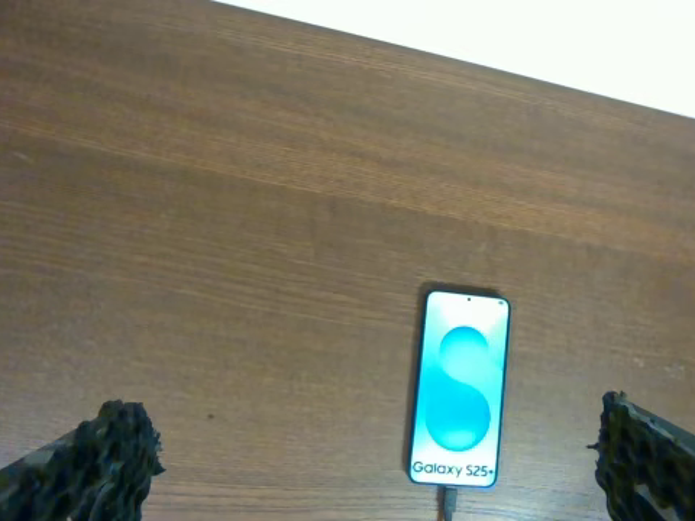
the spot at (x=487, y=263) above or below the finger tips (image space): Above.
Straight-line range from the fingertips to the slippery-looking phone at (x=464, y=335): 31 centimeters.
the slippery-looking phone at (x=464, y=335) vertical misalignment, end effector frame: 16 centimeters down.
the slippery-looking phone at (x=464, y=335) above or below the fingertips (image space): Above.
